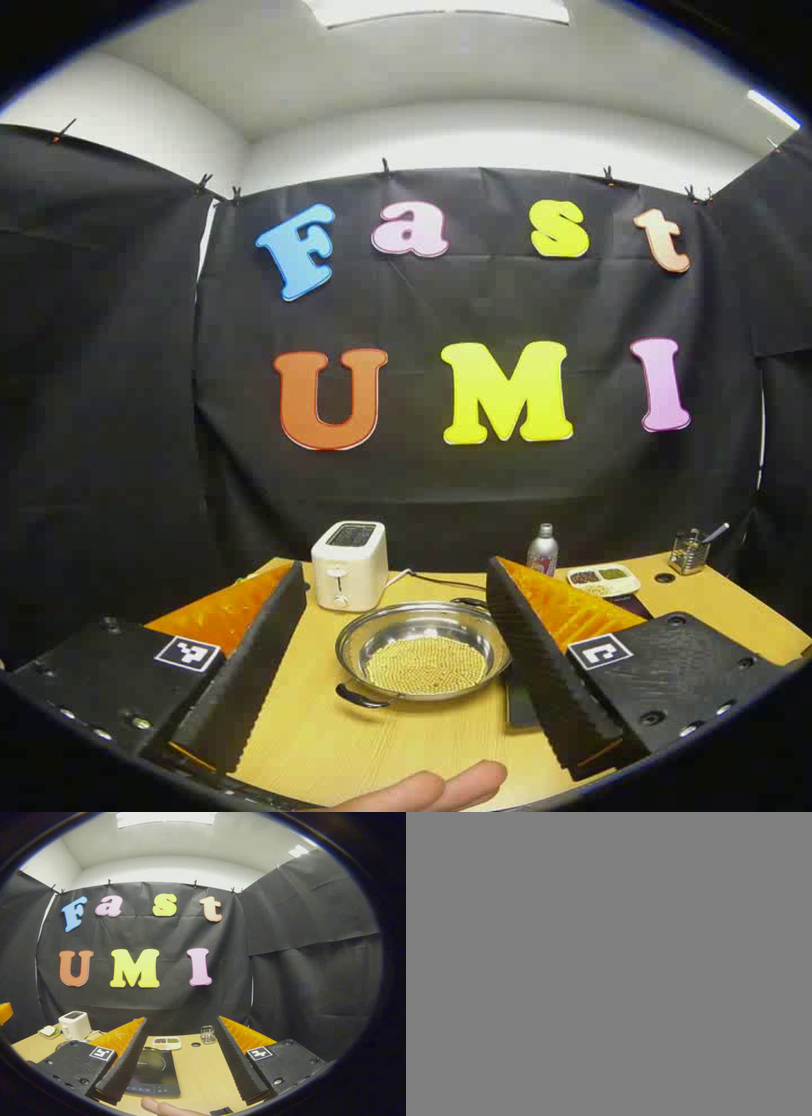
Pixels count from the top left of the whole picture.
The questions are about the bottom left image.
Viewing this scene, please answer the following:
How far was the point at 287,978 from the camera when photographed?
76.1 cm

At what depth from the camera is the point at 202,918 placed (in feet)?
3.637

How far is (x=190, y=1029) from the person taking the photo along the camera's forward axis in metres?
0.913

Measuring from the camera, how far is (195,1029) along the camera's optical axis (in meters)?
0.921

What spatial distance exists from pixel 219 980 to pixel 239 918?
68.3 centimetres

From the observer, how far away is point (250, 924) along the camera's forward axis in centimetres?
112.7

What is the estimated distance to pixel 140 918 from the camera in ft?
3.211

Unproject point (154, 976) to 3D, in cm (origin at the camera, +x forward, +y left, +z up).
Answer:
(91.9, 34.7, -10.1)

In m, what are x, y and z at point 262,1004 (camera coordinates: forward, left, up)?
(0.931, -0.474, -0.345)

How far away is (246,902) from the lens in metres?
1.160

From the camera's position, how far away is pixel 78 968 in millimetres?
698

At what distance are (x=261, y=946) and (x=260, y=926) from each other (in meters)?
0.195

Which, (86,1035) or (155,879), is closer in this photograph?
(86,1035)

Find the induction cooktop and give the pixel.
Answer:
(155,1070)

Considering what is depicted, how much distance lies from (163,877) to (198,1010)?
5.151 ft

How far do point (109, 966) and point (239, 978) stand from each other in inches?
39.75

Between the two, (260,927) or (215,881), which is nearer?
(260,927)

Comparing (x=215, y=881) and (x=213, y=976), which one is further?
(x=215, y=881)
